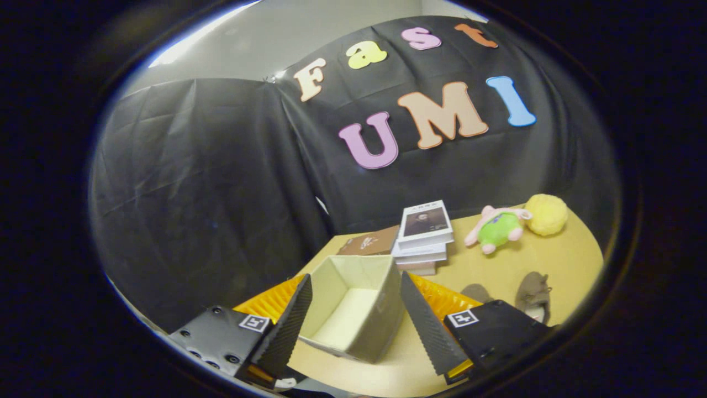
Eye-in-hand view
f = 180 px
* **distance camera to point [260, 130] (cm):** 84.1
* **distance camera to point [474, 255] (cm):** 45.1
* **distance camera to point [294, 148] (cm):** 102.7
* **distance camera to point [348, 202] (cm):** 113.5
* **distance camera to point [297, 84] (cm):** 94.0
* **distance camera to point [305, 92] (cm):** 94.7
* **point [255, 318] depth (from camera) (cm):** 6.1
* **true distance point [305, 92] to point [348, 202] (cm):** 91.1
